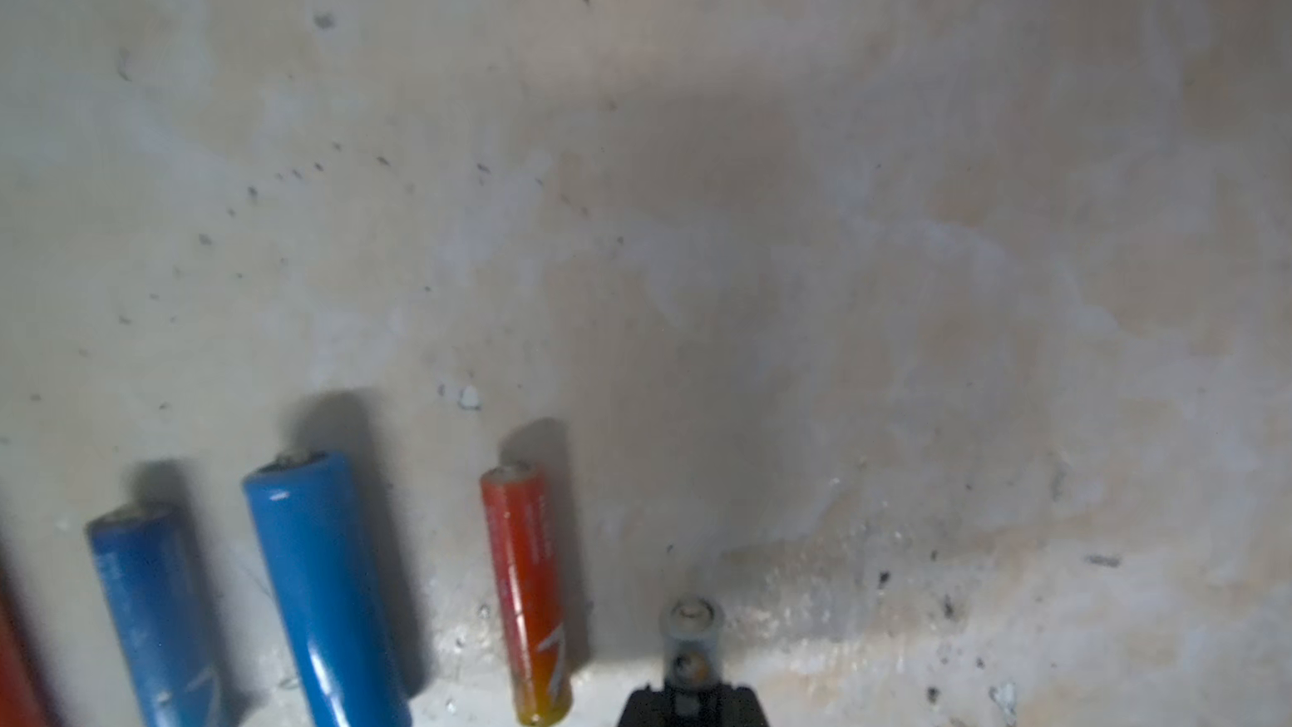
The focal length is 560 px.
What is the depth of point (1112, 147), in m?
0.098
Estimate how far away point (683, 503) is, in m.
0.102
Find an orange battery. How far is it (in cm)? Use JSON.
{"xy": [5, 722], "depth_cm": 9.0}
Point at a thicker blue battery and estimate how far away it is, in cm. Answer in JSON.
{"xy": [298, 490], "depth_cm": 8.3}
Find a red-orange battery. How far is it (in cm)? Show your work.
Position in the image: (515, 483)
Edges: (509, 464), (550, 725)
Apparent size = √((550 − 509)² + (725 − 464)²) = 264 px
Physical size ≈ 4.3 cm
Depth = focal length × physical size / apparent size = 560 × 4.3 / 264 = 9.1 cm
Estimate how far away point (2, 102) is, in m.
0.080
